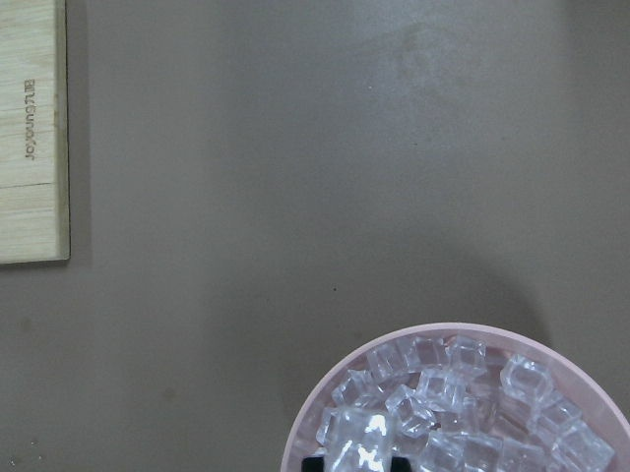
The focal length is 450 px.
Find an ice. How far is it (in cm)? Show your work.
Pixel: (361, 438)
Opposite edges: (331, 439), (392, 439)
Size in pixels = 392 - 331 = 61 px
Actual size: about 2.3 cm
Depth = focal length * actual size / size in pixels = 450 * 2.3 / 61 = 17.0 cm
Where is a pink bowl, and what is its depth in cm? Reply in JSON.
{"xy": [602, 415], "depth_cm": 25.0}
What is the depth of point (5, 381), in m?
0.399
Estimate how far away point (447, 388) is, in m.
0.292
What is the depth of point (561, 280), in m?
0.338
